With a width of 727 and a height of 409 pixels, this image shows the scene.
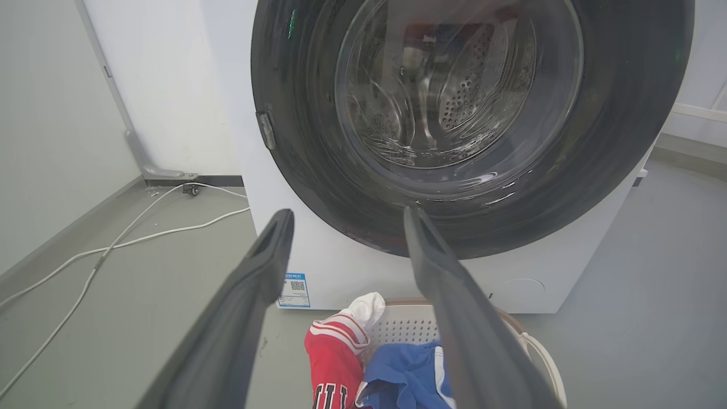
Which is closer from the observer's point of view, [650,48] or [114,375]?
[650,48]

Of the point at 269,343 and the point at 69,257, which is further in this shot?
the point at 69,257

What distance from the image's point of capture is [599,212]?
0.438m

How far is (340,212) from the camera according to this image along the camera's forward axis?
0.416 m

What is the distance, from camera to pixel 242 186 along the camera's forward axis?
112.7cm

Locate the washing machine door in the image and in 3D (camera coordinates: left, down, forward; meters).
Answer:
(466, 102), at (-0.155, -0.139, 0.405)

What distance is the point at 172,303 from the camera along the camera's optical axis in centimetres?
66.9

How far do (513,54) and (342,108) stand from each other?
238 mm

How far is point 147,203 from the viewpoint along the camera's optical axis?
1047 millimetres

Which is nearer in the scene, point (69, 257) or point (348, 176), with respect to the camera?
point (348, 176)

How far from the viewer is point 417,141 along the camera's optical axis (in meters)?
0.438

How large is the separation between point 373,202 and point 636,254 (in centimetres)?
85.3

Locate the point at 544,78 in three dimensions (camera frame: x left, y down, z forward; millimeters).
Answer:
(-246, -159, 361)

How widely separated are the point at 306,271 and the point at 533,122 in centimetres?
46.0

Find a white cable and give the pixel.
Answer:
(142, 238)

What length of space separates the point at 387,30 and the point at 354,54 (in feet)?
0.166

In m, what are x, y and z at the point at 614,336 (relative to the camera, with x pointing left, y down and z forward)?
(-0.543, 0.298, 0.563)

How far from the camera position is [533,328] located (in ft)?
1.933

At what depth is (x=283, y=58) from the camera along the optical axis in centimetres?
31.3
